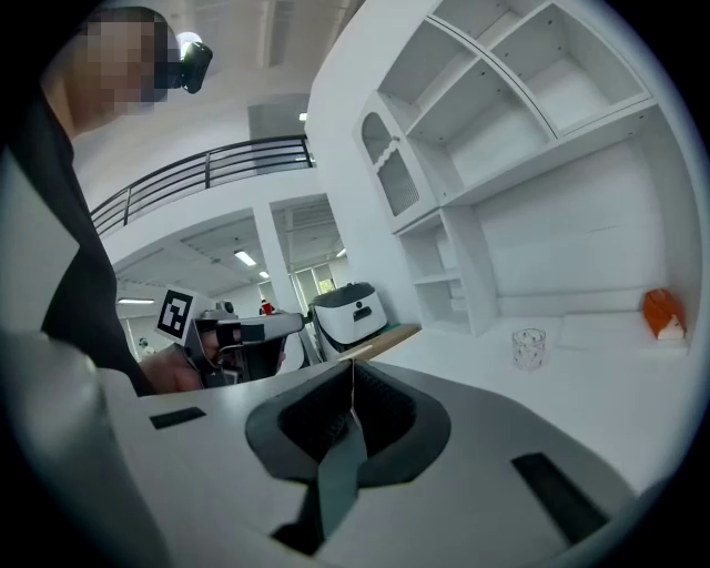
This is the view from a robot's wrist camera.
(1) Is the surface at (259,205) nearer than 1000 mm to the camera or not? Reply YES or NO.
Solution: NO.
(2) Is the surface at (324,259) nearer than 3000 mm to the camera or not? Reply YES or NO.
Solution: NO.
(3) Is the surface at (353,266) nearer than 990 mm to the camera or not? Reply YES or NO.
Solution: NO.
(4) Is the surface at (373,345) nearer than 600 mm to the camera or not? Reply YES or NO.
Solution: NO.
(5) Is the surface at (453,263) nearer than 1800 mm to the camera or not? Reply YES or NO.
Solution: YES.
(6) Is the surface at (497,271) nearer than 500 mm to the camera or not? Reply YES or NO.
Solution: NO.
